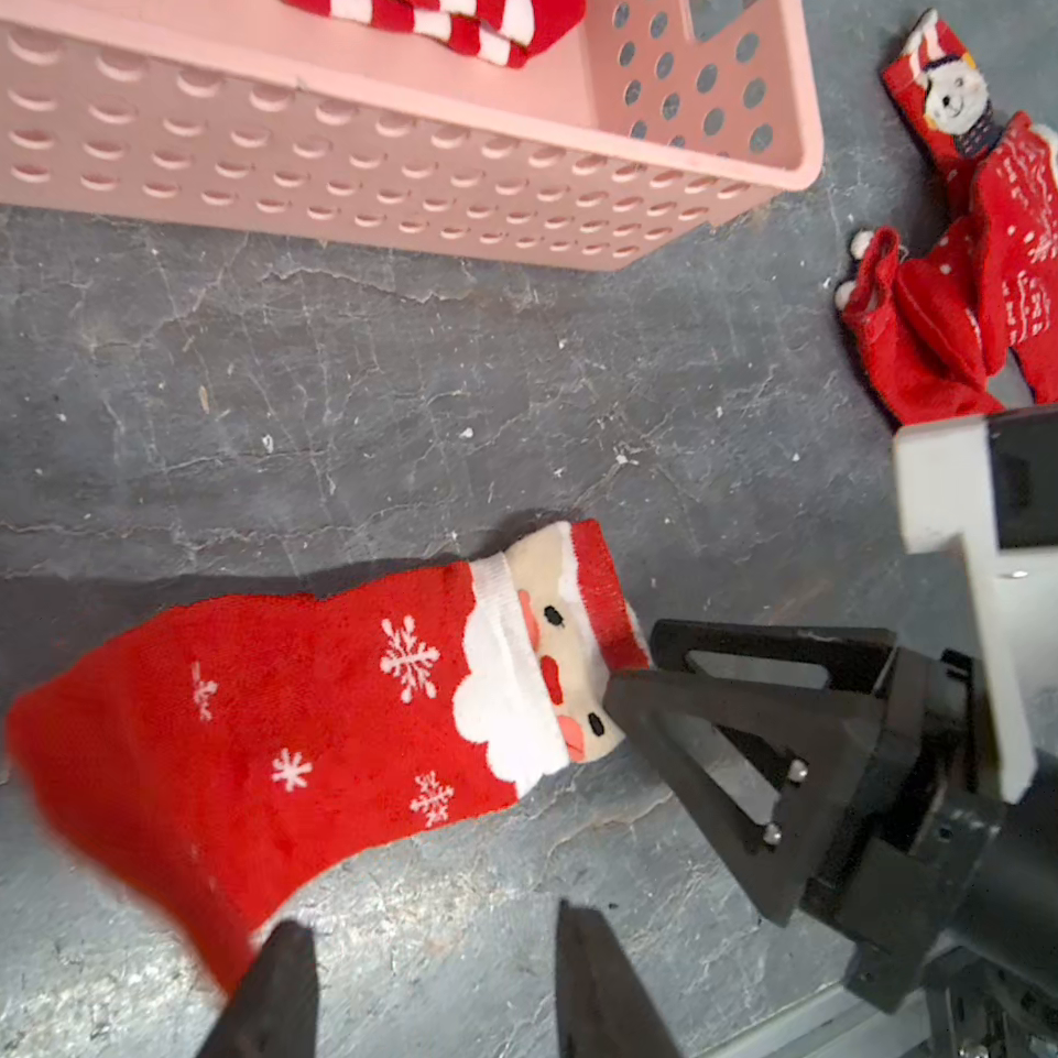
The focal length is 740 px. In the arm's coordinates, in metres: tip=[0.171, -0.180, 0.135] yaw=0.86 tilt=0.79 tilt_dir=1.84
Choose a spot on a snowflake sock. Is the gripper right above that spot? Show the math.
Snowflake sock: at (270, 734)
Where the gripper would land: (223, 824)
Gap right in the image ~ 0.011 m
Gap up in the image ~ 0.020 m
Image right, in the arm's axes = (cos(yaw), sin(yaw)) = (cos(0.86), sin(0.86)) = (0.652, 0.758)
Image up, in the arm's axes = (-sin(yaw), cos(yaw)) = (-0.758, 0.652)
Move = gap right * image right + gap up * image up = 0.011 * (0.652, 0.758) + 0.020 * (-0.758, 0.652) = (-0.008, 0.021) m
Goal = tip + move = (0.171, -0.180) + (-0.008, 0.021) = (0.163, -0.159) m
Distance to move = sqrt((-0.008)**2 + 0.021**2) = 0.022 m
Lined up (within 0.02 m)? 0.022 >= 0.02, so no
